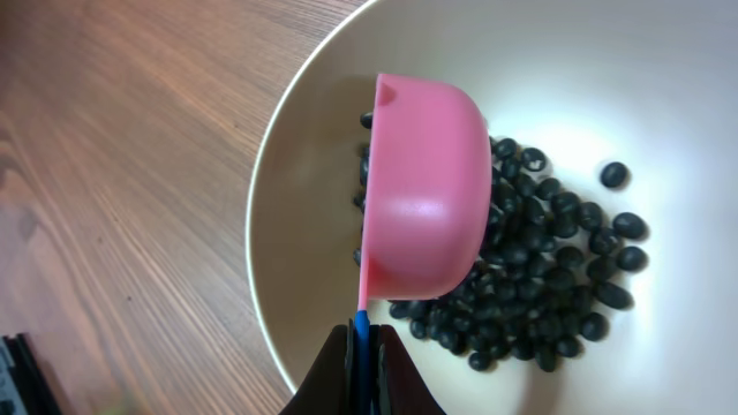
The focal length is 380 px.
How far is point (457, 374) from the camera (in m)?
0.157
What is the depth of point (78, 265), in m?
0.397
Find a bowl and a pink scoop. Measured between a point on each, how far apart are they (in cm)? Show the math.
Bowl: at (597, 78), depth: about 13.1 cm
Pink scoop: at (429, 188), depth: about 9.1 cm
Gap in the image plane: about 7.8 cm
Depth gap = 13.1 - 9.1 = 4.0 cm
Total distance = sqrt(gap in the image plane^2 + depth gap^2) = sqrt(7.8^2 + 4.0^2) = 8.8 cm
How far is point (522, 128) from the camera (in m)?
0.159
